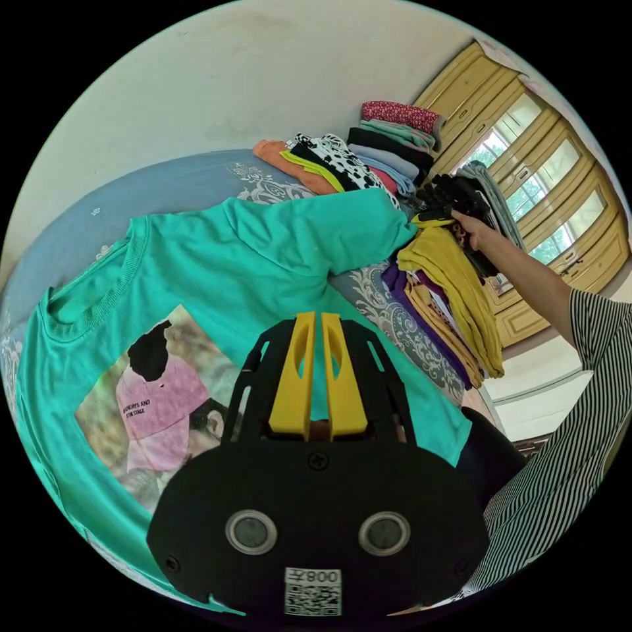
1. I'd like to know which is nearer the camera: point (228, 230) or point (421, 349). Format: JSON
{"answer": "point (228, 230)"}
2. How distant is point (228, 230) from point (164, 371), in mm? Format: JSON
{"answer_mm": 259}
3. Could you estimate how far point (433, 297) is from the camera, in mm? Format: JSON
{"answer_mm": 404}
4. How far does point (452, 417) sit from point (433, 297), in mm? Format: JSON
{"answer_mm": 287}
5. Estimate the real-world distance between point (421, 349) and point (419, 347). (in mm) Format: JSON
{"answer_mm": 8}
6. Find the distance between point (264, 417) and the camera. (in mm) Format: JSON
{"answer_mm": 64}
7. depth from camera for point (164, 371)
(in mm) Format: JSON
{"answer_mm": 175}
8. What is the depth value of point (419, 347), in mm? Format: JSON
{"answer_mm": 402}
